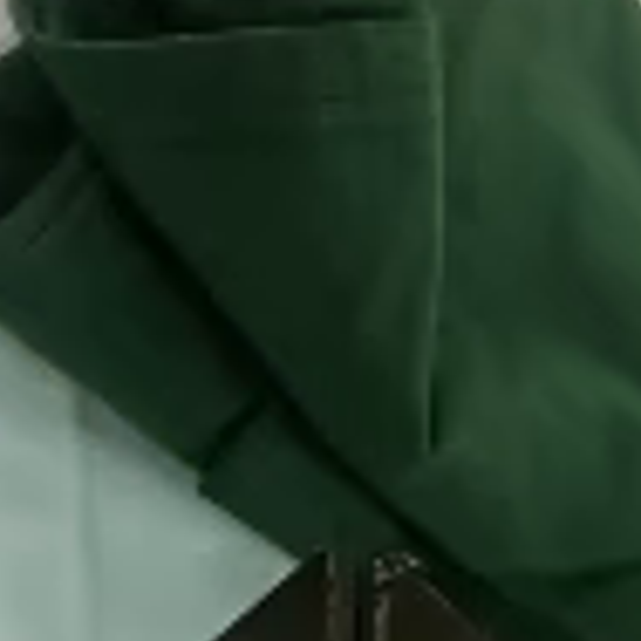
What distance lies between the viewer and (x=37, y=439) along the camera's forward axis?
0.33 metres

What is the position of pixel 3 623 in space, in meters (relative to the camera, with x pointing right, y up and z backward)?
(-0.063, -0.061, -0.327)

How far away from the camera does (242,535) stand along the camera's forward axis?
363 millimetres

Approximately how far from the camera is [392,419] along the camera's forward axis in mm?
345

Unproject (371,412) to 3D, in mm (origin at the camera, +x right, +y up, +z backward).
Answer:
(11, -19, -344)

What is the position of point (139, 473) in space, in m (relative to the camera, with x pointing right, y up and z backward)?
(-0.038, -0.033, -0.347)

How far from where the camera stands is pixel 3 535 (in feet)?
1.08

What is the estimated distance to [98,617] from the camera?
340 millimetres

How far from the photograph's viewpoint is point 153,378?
1.103 ft

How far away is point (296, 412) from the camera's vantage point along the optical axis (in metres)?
0.35

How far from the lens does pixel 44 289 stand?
1.054ft

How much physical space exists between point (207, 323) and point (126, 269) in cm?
2.2

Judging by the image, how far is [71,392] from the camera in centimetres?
33.8
